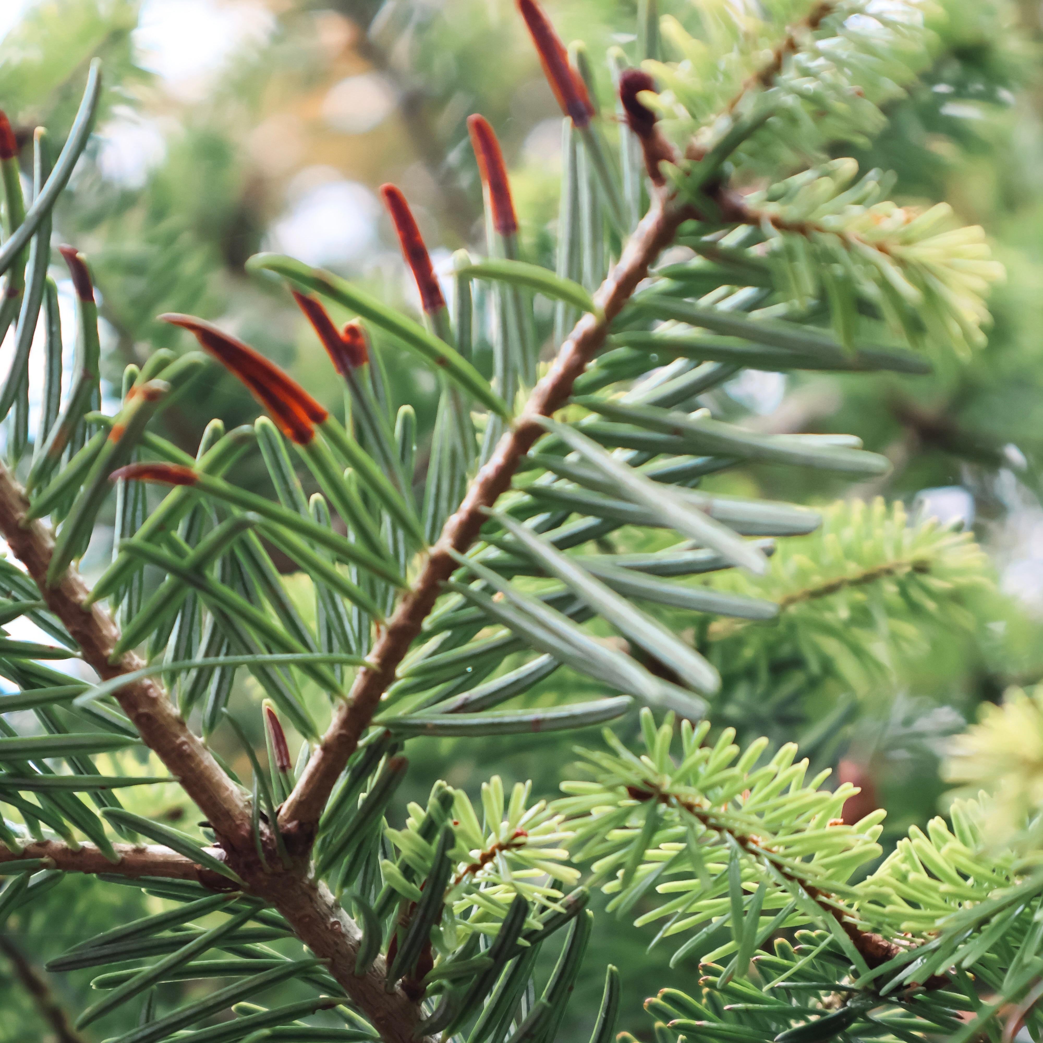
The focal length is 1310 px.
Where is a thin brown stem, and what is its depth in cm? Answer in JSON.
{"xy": [467, 528], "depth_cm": 6.5}
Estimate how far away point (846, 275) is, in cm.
6.3
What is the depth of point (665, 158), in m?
0.063
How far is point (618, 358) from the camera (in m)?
0.067
